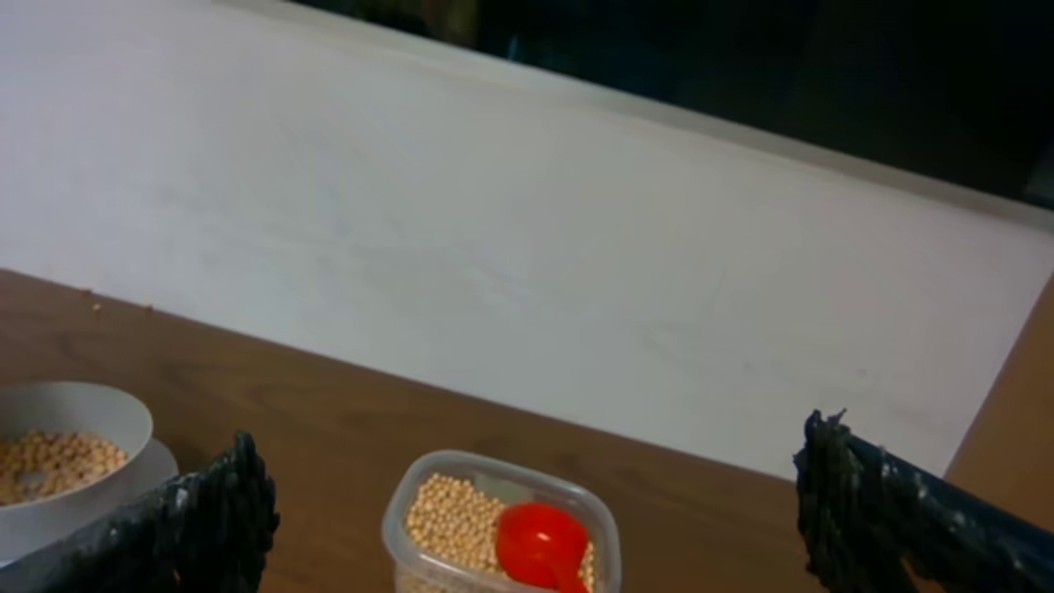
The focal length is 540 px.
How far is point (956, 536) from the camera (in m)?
0.061
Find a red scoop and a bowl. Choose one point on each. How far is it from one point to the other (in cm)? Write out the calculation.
Red scoop: at (544, 541), depth ≈ 37.7 cm
Bowl: at (68, 406), depth ≈ 35.8 cm
Gap in the image plane ≈ 33.8 cm
Depth gap = 37.7 − 35.8 = 1.9 cm
Straight-line distance = √(gap in the image plane² + depth gap²) = √(33.8² + 1.9²) = 33.9 cm
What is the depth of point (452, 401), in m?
0.627
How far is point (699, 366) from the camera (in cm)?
63.3
